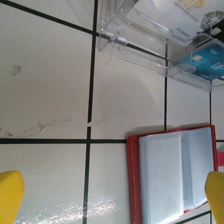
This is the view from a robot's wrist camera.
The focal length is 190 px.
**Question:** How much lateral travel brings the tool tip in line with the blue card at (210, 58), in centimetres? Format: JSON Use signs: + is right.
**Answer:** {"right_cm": 11.2}

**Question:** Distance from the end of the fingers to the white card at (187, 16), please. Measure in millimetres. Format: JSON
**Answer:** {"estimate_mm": 157}

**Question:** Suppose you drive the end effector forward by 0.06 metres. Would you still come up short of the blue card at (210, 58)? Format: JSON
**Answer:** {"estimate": true}

